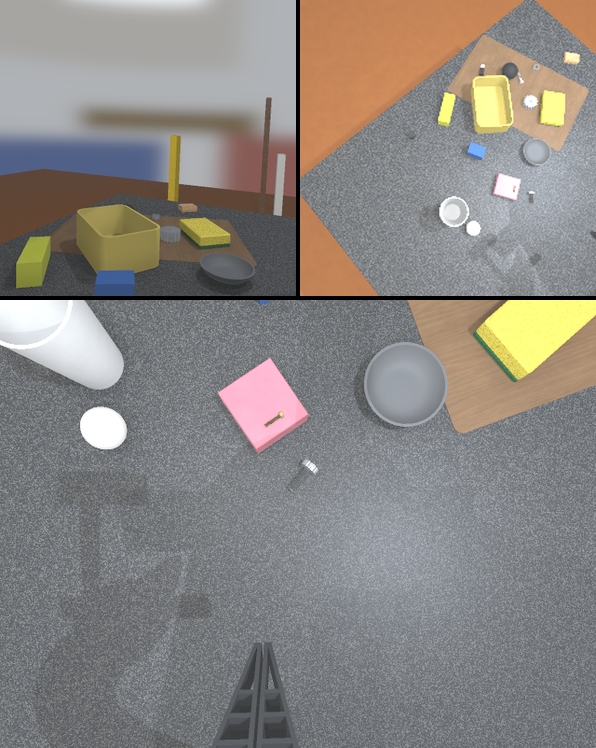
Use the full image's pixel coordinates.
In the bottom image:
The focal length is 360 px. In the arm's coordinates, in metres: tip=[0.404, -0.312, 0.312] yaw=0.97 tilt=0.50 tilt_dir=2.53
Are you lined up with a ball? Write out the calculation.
Ball: at (103, 428)
Where the gripper would land: (279, 571)
Error right in the picture ~ -0.170 m
Error up in the picture ~ 0.150 m
Picture right, in the arm's axes = (cos(yaw), sin(yaw)) = (cos(0.97), sin(0.97)) = (0.565, 0.825)
Picture up, in the arm's axes = (-sin(yaw), cos(yaw)) = (-0.825, 0.565)
Move = error right * picture right + error up * picture up = -0.170 * (0.565, 0.825) + 0.150 * (-0.825, 0.565) = (-0.220, -0.056) m
Goal = tip + move = (0.404, -0.312) + (-0.220, -0.056) = (0.184, -0.368) m
Length of the move = sqrt((-0.220)**2 + (-0.056)**2) = 0.227 m
Lined up (within 0.02 m)? 0.227 >= 0.02, so no
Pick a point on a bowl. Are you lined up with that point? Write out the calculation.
Bowl: at (405, 384)
Where the gripper would land: (279, 571)
Error right in the picture ~ 0.144 m
Error up in the picture ~ 0.204 m
Picture right, in the arm's axes = (cos(yaw), sin(yaw)) = (cos(0.97), sin(0.97)) = (0.565, 0.825)
Picture up, in the arm's axes = (-sin(yaw), cos(yaw)) = (-0.825, 0.565)
Move = error right * picture right + error up * picture up = 0.144 * (0.565, 0.825) + 0.204 * (-0.825, 0.565) = (-0.087, 0.234) m
Goal = tip + move = (0.404, -0.312) + (-0.087, 0.234) = (0.317, -0.078) m
Length of the move = sqrt((-0.087)**2 + 0.234**2) = 0.250 m
Lined up (within 0.02 m)? 0.250 >= 0.02, so no
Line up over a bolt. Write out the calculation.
Bolt: at (303, 475)
Where the gripper would land: (279, 571)
Error right in the picture ~ 0.029 m
Error up in the picture ~ 0.105 m
Picture right, in the arm's axes = (cos(yaw), sin(yaw)) = (cos(0.97), sin(0.97)) = (0.565, 0.825)
Picture up, in the arm's axes = (-sin(yaw), cos(yaw)) = (-0.825, 0.565)
Move = error right * picture right + error up * picture up = 0.029 * (0.565, 0.825) + 0.105 * (-0.825, 0.565) = (-0.070, 0.083) m
Goal = tip + move = (0.404, -0.312) + (-0.070, 0.083) = (0.334, -0.229) m
Length of the move = sqrt((-0.070)**2 + 0.083**2) = 0.109 m
Already lined up (within 0.02 m)? 0.109 >= 0.02, so no
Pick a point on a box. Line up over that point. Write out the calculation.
Box: at (263, 404)
Where the gripper would land: (279, 571)
Error right in the picture ~ -0.012 m
Error up in the picture ~ 0.177 m
Picture right, in the arm's axes = (cos(yaw), sin(yaw)) = (cos(0.97), sin(0.97)) = (0.565, 0.825)
Picture up, in the arm's axes = (-sin(yaw), cos(yaw)) = (-0.825, 0.565)
Move = error right * picture right + error up * picture up = -0.012 * (0.565, 0.825) + 0.177 * (-0.825, 0.565) = (-0.153, 0.090) m
Goal = tip + move = (0.404, -0.312) + (-0.153, 0.090) = (0.251, -0.222) m
Length of the move = sqrt((-0.153)**2 + 0.090**2) = 0.178 m
Already lined up (within 0.02 m)? 0.178 >= 0.02, so no
